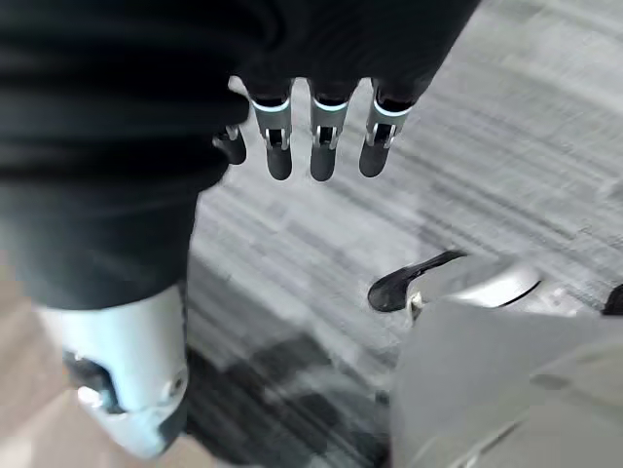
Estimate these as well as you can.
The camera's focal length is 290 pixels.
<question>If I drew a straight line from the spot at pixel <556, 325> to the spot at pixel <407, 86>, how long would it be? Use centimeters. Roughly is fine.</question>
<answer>18</answer>
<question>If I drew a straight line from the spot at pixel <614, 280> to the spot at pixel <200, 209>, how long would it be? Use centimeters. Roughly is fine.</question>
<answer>79</answer>
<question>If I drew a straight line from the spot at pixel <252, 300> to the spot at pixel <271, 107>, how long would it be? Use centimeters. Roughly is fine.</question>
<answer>57</answer>
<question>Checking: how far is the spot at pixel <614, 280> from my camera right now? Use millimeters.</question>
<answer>459</answer>
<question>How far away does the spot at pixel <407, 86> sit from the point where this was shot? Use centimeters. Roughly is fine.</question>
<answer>9</answer>
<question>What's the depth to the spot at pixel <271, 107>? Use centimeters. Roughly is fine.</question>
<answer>12</answer>
